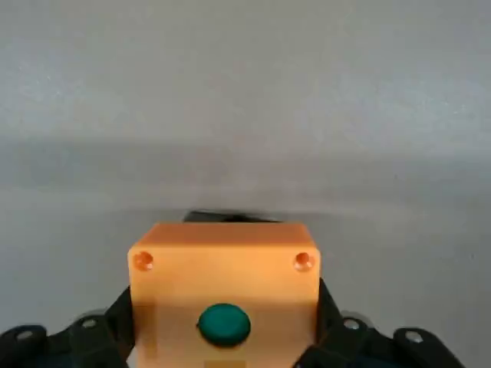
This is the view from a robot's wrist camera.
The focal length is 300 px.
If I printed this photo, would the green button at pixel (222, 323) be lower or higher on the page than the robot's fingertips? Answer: Lower.
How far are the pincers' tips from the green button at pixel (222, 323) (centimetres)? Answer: 3.6 cm.
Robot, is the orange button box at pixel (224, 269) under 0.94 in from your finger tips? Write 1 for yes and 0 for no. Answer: 0
